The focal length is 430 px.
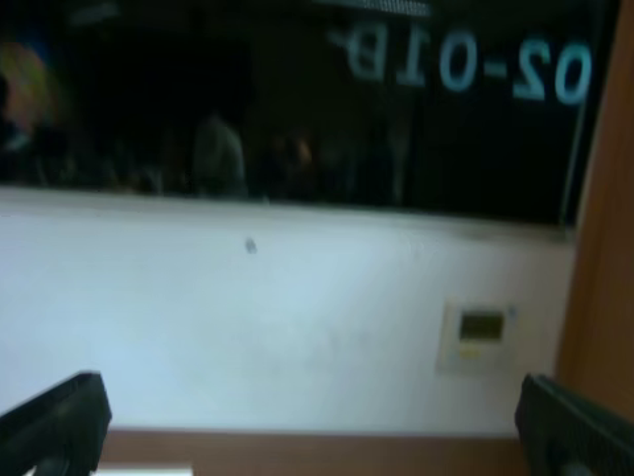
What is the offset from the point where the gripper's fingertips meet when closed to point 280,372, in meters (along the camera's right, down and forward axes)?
(-0.060, 0.194, 0.636)

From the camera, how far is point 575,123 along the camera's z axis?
75.0 centimetres

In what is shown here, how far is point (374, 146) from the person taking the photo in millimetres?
712

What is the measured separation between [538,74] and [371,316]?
49.7 cm

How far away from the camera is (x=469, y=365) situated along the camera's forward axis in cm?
76.7

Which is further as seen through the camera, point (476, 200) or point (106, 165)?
point (476, 200)

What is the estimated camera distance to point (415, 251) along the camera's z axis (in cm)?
72.4

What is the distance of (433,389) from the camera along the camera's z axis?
0.770 m

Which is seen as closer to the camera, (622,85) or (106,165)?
(106,165)

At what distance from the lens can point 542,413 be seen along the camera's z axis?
0.085m

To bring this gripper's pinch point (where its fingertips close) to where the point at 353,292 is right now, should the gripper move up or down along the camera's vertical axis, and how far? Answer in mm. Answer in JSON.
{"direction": "down", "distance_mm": 57}

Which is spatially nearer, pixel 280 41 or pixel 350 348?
pixel 280 41

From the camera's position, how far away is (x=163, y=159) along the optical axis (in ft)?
2.197

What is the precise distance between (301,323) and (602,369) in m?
0.499

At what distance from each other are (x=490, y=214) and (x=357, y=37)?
377mm

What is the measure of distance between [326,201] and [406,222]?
0.451 ft

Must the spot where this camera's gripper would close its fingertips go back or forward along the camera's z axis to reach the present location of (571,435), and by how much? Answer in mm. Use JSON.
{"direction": "back", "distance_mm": 19}

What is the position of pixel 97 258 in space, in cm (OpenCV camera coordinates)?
(-34.6, 3.2, 66.4)

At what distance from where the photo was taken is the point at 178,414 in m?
0.721

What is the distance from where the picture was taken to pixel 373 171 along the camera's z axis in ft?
2.357

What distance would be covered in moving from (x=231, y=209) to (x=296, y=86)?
0.221m

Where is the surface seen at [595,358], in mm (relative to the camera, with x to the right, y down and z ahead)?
(466, 203, 723)

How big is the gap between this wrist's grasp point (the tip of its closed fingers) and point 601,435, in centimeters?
5.4

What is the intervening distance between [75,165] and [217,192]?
0.220 meters

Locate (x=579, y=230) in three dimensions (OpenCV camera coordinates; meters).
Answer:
(0.462, -0.013, 0.761)
